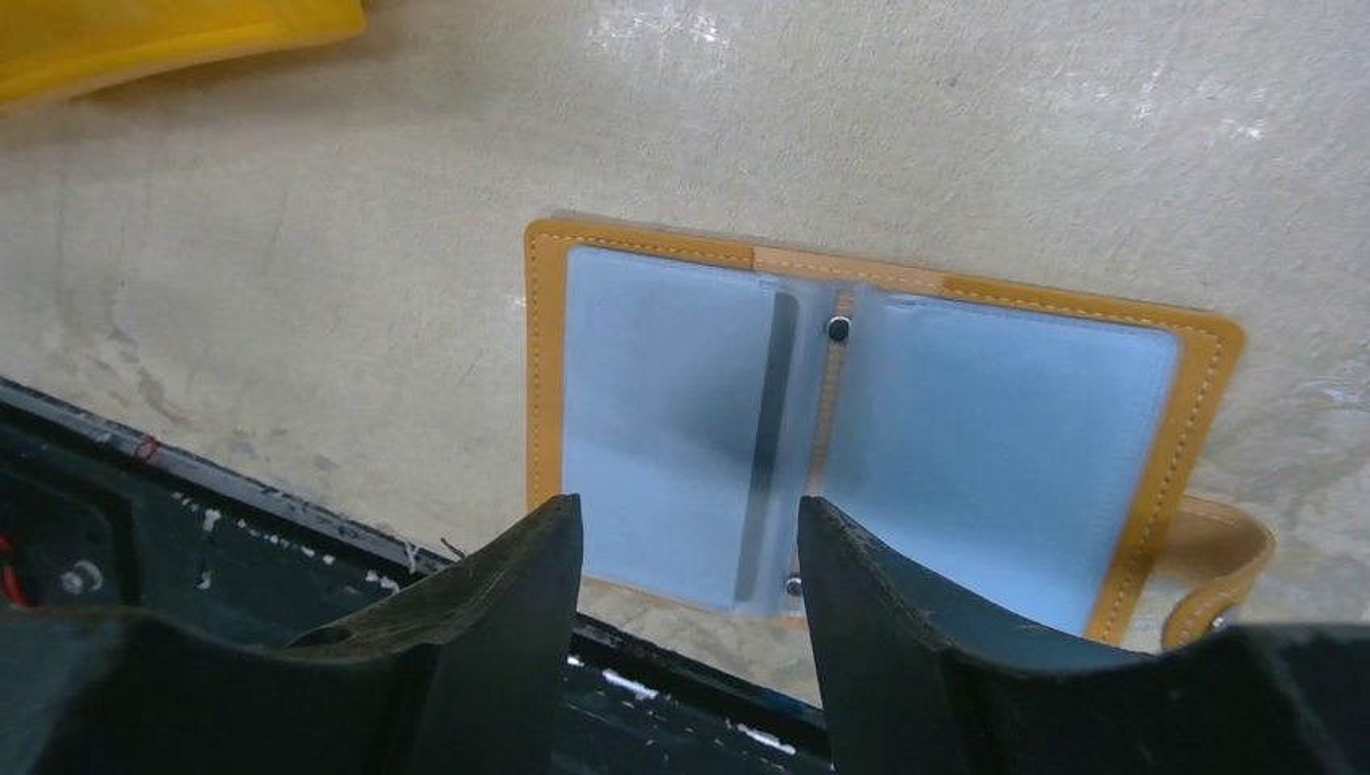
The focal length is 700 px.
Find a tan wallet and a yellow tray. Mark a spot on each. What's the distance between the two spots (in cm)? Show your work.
Tan wallet: pixel (758, 375), depth ≈ 16.8 cm
Yellow tray: pixel (78, 44), depth ≈ 15.6 cm
Gap in the image plane ≈ 17.1 cm
Depth gap = 16.8 - 15.6 = 1.2 cm
Straight-line distance = sqrt(gap in the image plane^2 + depth gap^2) = sqrt(17.1^2 + 1.2^2) = 17.1 cm
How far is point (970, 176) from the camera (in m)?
0.147
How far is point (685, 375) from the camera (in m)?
0.173
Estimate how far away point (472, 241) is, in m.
0.187
